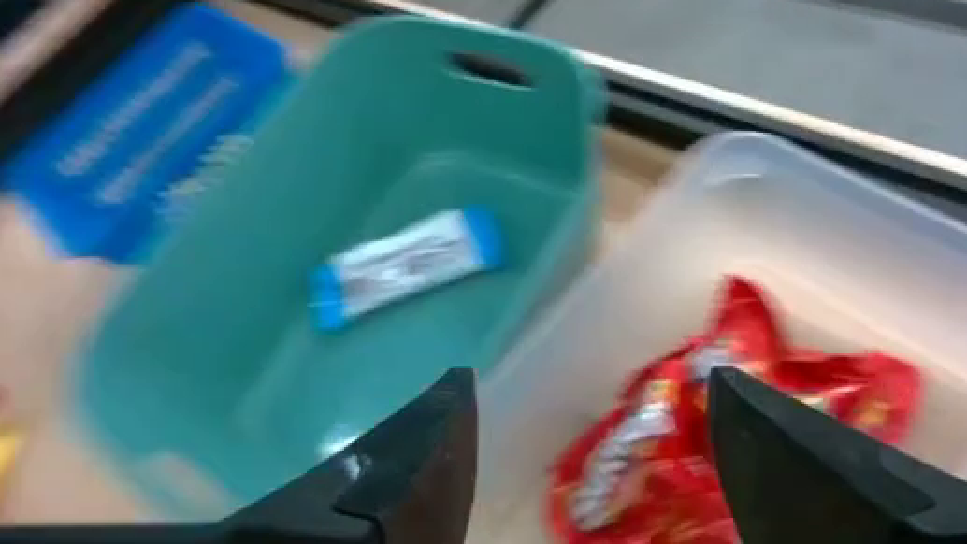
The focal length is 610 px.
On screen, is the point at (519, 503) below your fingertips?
Yes

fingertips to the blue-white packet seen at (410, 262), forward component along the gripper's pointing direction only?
172 millimeters

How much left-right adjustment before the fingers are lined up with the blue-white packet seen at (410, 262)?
Left 74 millimeters

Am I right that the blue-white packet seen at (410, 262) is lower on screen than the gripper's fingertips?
No

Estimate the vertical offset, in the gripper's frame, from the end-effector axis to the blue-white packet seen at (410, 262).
Down 28 millimeters

